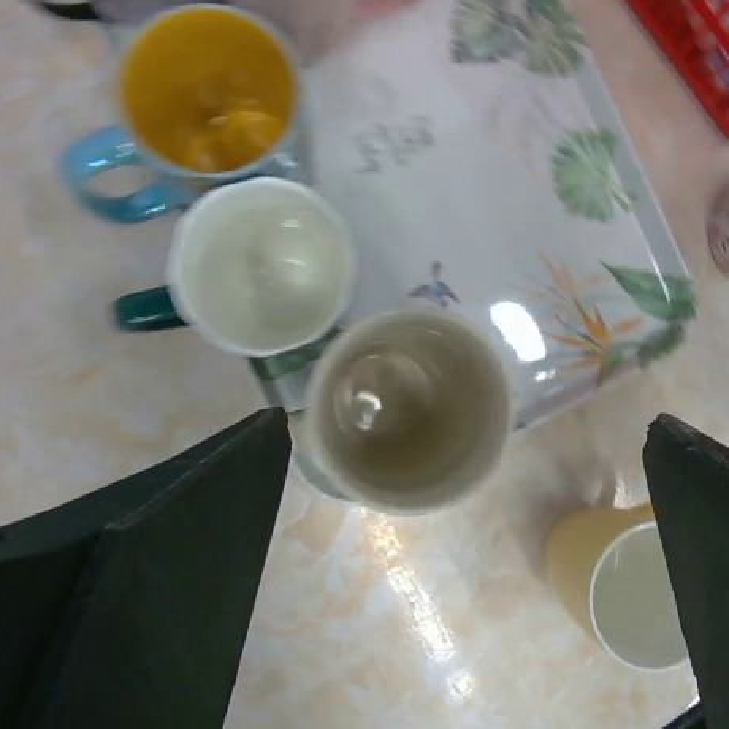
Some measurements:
Nudging the green handle located at column 148, row 309 sideways with fingers on its right side in the camera's view: away from the gripper or toward the gripper?

away from the gripper

Is it true or false that the green handle located at column 148, row 309 lies on the side of the beige mug located at column 408, row 406 opposite the left?

false

